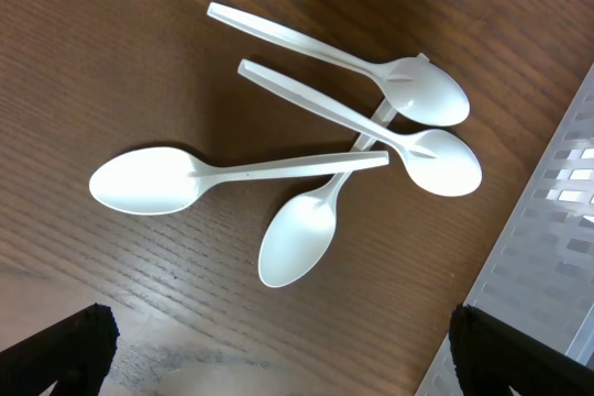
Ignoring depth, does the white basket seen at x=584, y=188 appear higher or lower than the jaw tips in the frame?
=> higher
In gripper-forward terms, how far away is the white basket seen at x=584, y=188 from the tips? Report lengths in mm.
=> 104 millimeters
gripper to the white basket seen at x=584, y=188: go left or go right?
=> right
